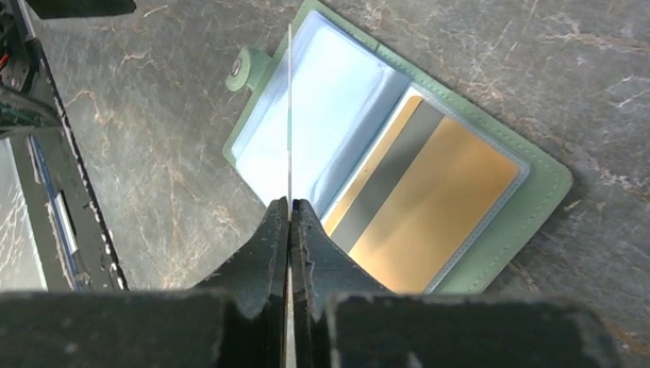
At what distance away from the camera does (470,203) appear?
0.585ft

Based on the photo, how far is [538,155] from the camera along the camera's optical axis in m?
0.167

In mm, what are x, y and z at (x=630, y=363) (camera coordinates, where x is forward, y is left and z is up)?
(154, -96, -56)

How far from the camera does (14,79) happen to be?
50.8cm

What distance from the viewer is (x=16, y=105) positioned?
7.96 inches

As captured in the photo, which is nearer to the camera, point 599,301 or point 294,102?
point 599,301

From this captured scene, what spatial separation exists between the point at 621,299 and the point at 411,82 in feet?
0.353

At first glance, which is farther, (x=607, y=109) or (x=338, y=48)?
(x=338, y=48)

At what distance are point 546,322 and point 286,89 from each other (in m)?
0.216

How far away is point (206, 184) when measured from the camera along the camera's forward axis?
291mm

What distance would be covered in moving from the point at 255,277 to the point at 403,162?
122 millimetres

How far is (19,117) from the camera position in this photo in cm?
21.1

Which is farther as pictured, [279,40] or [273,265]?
[279,40]

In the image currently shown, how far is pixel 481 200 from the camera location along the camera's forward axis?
176mm

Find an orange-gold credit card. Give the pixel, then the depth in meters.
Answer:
(443,208), 0.185 meters

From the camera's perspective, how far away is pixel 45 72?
47.3 centimetres

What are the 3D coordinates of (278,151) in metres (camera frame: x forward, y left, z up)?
(0.240, 0.025, 0.017)

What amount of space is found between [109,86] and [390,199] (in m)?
0.295
